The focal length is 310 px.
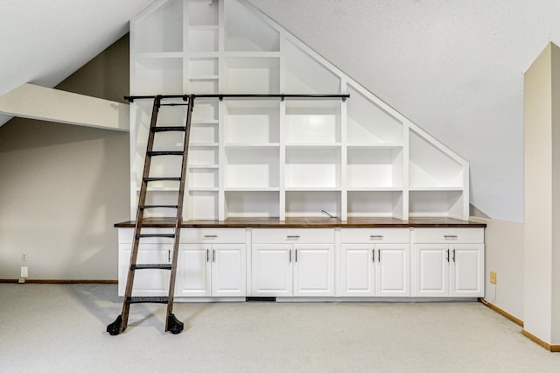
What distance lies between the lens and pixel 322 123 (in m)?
3.94

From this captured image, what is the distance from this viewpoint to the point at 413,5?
242 centimetres

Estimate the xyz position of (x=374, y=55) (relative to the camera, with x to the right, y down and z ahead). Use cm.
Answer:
(94, -131, 307)

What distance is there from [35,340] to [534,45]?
442cm

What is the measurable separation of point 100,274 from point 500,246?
15.3ft

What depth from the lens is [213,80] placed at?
3.79 metres

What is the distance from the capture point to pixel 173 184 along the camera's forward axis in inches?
154

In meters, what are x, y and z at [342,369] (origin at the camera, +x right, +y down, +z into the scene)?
(0.43, 1.27, 2.13)

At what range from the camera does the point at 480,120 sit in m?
2.84

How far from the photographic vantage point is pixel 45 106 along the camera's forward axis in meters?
3.10

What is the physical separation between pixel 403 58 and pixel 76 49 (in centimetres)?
340

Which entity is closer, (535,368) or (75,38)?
(535,368)

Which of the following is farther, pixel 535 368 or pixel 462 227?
pixel 462 227

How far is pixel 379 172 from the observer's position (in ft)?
13.0

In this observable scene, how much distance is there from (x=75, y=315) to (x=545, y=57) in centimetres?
456

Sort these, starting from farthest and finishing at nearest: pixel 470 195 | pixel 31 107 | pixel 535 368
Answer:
pixel 470 195, pixel 31 107, pixel 535 368

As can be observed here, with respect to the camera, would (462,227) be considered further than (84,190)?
No

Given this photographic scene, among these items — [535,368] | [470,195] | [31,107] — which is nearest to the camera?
[535,368]

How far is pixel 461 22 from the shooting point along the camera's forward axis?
227cm

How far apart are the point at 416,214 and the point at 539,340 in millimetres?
1719

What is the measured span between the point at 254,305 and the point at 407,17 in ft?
9.95

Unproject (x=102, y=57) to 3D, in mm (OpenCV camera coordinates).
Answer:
(-2314, -1685, 4012)

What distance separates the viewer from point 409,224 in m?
3.24
